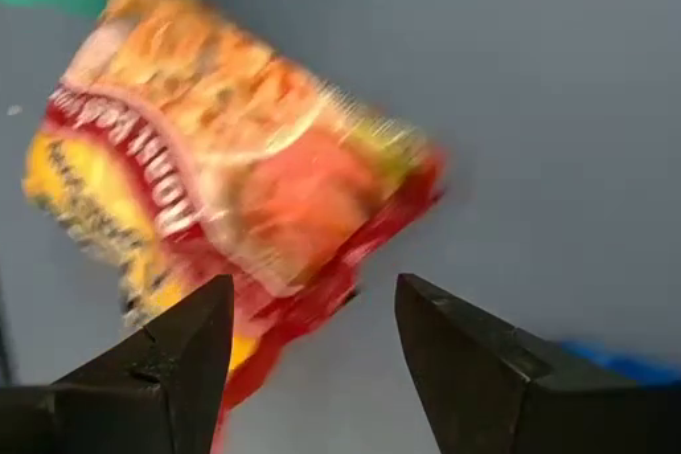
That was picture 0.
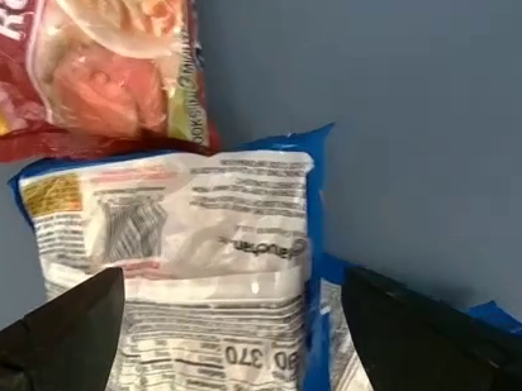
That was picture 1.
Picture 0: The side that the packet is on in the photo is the left.
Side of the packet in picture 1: left.
